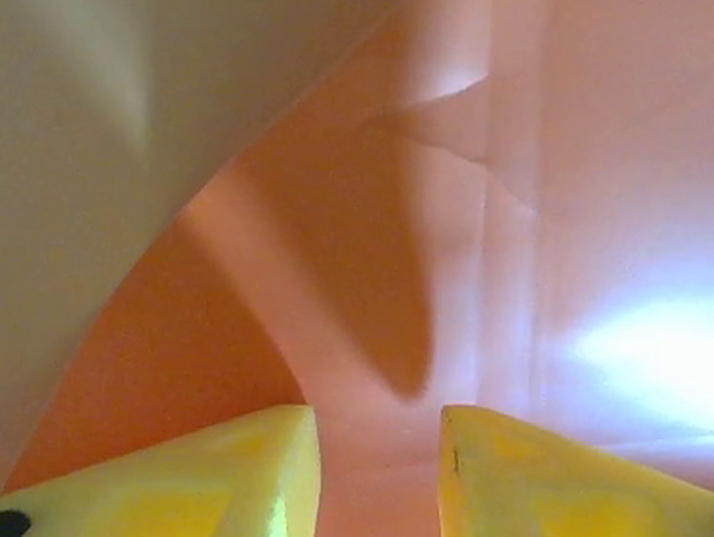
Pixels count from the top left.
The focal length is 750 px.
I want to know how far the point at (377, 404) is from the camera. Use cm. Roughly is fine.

10 cm

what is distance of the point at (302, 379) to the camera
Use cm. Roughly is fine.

9 cm

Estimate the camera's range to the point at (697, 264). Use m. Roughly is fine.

0.10 m

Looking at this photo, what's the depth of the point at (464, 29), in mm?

76 mm

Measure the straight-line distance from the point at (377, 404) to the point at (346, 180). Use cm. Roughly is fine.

3 cm

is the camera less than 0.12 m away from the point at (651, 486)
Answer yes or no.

yes

